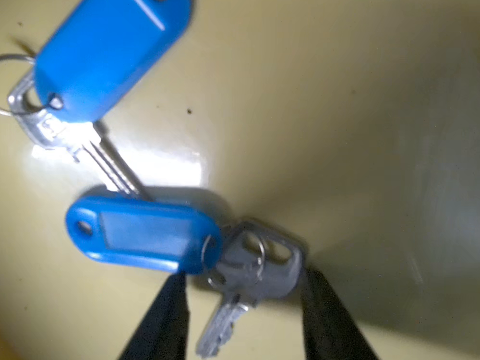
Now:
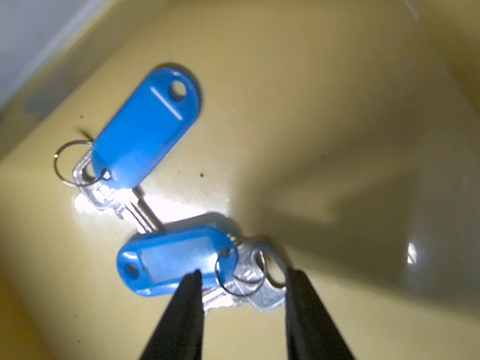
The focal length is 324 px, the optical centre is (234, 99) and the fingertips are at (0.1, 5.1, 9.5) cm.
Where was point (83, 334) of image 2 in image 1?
[30, 301]
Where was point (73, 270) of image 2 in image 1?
[15, 225]
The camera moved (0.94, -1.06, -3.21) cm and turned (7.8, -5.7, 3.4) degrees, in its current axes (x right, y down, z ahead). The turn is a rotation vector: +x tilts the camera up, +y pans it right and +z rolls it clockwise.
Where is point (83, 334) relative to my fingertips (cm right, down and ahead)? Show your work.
In image 1: (30, 301)
Lens distortion: small, but non-square pixels can throw off triangulation
Estimated depth ≈ 14.5 cm
Right of the camera ≈ -6.8 cm
Down from the camera ≈ 9.8 cm
From the fingertips = (right, down, depth) - fingertips = (-6.8, 9.8, 14.5) - (0.1, 5.1, 9.5) = (-6.9, 4.7, 5.0) cm
If I closed now, would that point be between the fingertips? no
